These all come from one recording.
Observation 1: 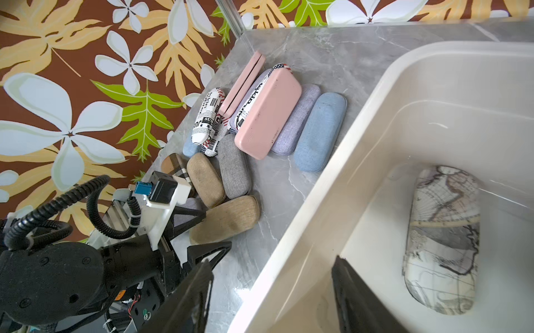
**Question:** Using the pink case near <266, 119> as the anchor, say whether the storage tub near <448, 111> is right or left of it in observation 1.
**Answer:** right

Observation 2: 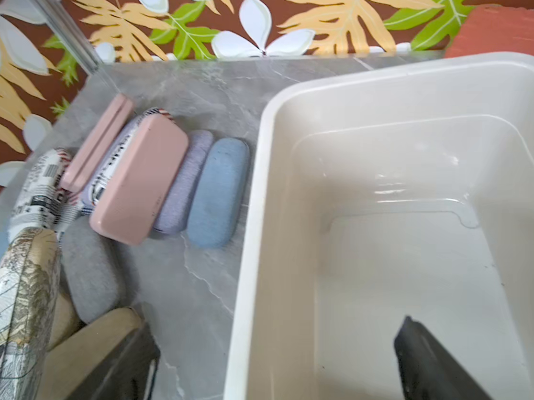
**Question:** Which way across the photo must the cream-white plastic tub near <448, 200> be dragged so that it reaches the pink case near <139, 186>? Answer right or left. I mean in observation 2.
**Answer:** left

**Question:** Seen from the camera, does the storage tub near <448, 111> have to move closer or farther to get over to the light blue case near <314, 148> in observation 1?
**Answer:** farther

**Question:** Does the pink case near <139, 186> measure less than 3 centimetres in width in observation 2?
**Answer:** No

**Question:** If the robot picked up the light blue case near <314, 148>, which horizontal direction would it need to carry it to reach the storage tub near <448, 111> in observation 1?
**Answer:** right

